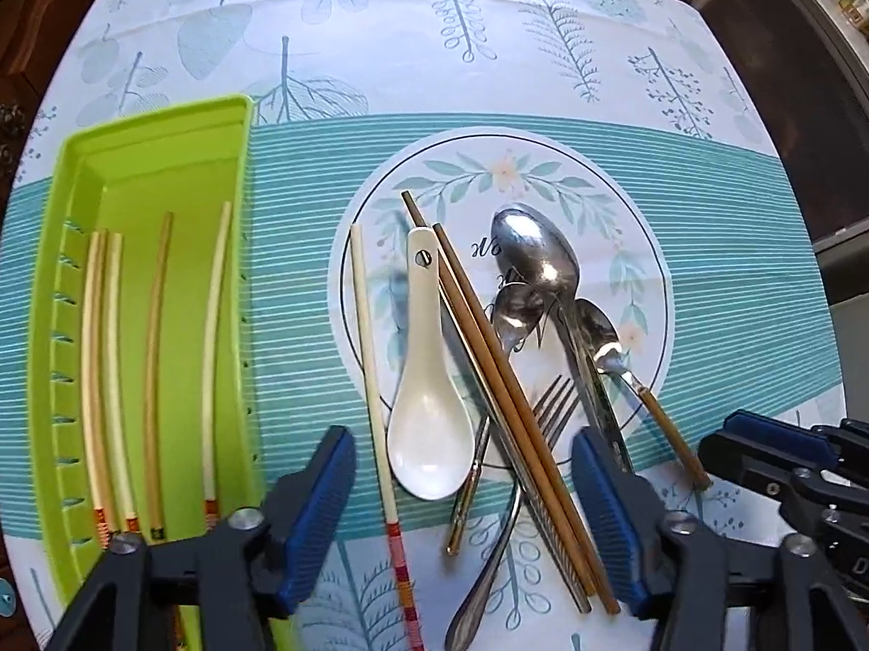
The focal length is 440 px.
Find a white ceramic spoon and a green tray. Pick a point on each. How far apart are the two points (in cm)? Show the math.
White ceramic spoon: pixel (430, 428), depth: about 20.4 cm
Green tray: pixel (177, 159), depth: about 19.5 cm
Difference in the image plane: about 20.1 cm
Depth difference = 20.4 - 19.5 = 0.9 cm
Distance = sqrt(difference in the image plane^2 + depth difference^2) = sqrt(20.1^2 + 0.9^2) = 20.1 cm
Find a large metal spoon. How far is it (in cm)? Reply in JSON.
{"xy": [532, 246], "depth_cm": 22.5}
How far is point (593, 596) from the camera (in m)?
0.203
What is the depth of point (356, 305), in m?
0.209
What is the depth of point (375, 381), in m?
0.203
